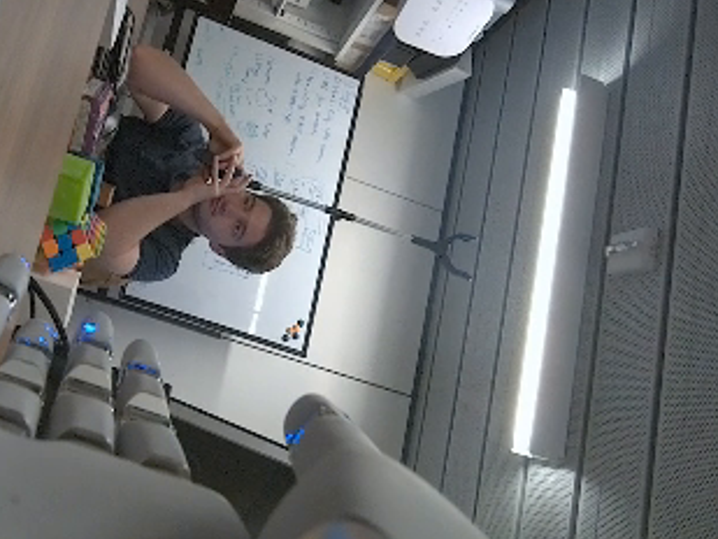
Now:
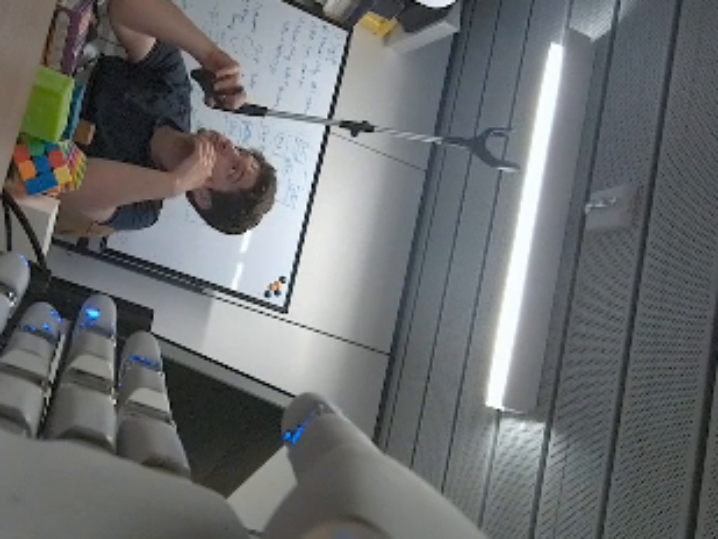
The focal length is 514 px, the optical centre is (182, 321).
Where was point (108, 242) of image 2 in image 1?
[126, 290]
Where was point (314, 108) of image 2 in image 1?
[328, 153]
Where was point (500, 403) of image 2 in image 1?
[527, 449]
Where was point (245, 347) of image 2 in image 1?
[264, 390]
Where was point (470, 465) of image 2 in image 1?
[499, 514]
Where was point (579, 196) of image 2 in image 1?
[599, 238]
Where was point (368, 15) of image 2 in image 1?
[379, 63]
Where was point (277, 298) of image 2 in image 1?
[295, 342]
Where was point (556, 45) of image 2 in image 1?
[568, 89]
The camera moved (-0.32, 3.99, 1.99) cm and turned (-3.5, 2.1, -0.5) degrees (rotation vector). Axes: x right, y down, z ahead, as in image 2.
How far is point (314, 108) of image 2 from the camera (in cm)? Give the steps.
In image 1: (328, 153)
Lens distortion: small, but non-square pixels can throw off triangulation
Depth ≈ 215.2 cm
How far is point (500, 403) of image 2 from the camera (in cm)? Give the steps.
In image 1: (527, 449)
Lens distortion: small, but non-square pixels can throw off triangulation
Depth ≈ 164.4 cm
